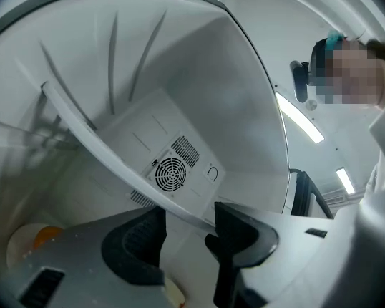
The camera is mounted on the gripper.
Distance from the slotted vent at (187,152) to the round fan grille at (170,173)?
[A] 7.3 cm [B] 4.8 cm [C] 11.1 cm [D] 3.2 cm
[A] 7.3 cm
What's the range from the camera to the point at (106,80)?
[A] 7.1 cm [B] 10.3 cm [C] 4.9 cm
[A] 7.1 cm
How much more distant from the viewpoint is the slotted vent at (187,152) than the round fan grille at (170,173)?
[A] 7.2 cm [B] 3.9 cm
[B] 3.9 cm
Figure out whether the point at (251,91) or the point at (146,110) is nearer the camera.
[A] the point at (146,110) [B] the point at (251,91)
[B] the point at (251,91)
Work out how far the point at (272,107) is from the camera's viewpoint.
[A] 22.1 cm [B] 14.3 cm [C] 34.1 cm
[B] 14.3 cm
Out of the point at (202,172) and the point at (141,195), which is closer in?
[A] the point at (141,195) [B] the point at (202,172)
[A] the point at (141,195)
Checking: how far is the point at (141,195) from the point at (146,110)?
[A] 18.6 cm [B] 29.5 cm [C] 7.4 cm [D] 11.7 cm
[A] 18.6 cm
Checking: how far is the point at (202,172) from the point at (272,107)?
[A] 23.8 cm [B] 38.5 cm
[A] 23.8 cm
